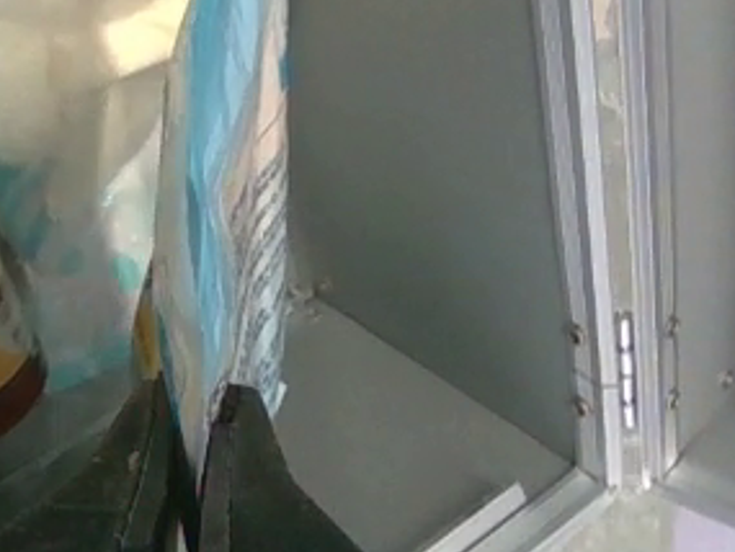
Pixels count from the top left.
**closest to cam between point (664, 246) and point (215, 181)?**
Point (215, 181) is closer.

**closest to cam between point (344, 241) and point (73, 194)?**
Point (73, 194) is closer.

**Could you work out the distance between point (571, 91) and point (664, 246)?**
roughly 4.5cm

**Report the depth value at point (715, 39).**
Depth: 22.3cm.

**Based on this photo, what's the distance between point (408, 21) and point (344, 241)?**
It's about 8.7cm.

